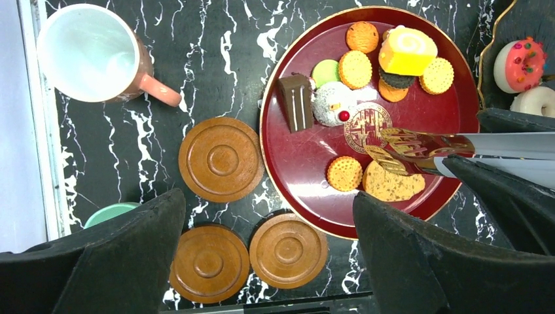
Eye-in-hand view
If I tell you to grab whichever is farther left in the image, which do you take, the chocolate layer slice at pixel (294, 85) or the yellow cake block at pixel (409, 48)?
The chocolate layer slice.

To reach the yellow cake block at pixel (409, 48) from the image centre, should the gripper move towards or away from the image's left edge?
Away from.

